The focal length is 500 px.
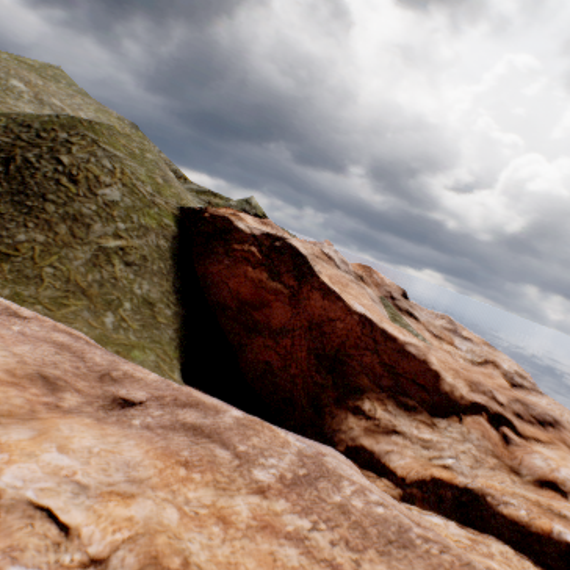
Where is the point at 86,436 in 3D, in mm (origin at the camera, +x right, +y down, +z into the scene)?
(-6500, 5030, 17515)

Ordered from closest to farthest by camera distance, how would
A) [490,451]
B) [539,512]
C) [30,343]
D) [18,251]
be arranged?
[30,343] → [539,512] → [18,251] → [490,451]

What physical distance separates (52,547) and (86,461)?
10.8 feet

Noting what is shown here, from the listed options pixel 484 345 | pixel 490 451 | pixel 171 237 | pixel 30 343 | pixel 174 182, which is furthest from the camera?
pixel 484 345

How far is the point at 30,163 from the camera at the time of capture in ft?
110

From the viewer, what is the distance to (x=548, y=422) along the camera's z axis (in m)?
35.8

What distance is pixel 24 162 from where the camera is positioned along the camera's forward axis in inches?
1310

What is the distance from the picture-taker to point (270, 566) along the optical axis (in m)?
14.0

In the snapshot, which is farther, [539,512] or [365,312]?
[365,312]

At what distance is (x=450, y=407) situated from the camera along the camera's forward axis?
33130mm

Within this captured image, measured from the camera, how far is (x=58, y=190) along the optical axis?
3292 cm

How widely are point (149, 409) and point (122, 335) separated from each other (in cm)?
961

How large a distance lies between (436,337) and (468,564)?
1368 inches

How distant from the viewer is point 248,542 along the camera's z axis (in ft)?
47.8

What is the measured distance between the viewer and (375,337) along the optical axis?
32625 mm

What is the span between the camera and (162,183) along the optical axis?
39707 millimetres

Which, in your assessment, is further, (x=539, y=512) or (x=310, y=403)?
(x=310, y=403)

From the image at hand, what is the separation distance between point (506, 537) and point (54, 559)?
20.2 m

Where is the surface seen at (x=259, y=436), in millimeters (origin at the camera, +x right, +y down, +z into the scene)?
(-872, 5705, 19258)

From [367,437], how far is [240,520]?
49.0 ft

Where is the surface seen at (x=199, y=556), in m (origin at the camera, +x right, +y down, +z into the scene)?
(-2.19, 7.23, 13.80)

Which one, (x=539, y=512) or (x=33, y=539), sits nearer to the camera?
(x=33, y=539)

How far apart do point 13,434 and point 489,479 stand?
79.0ft
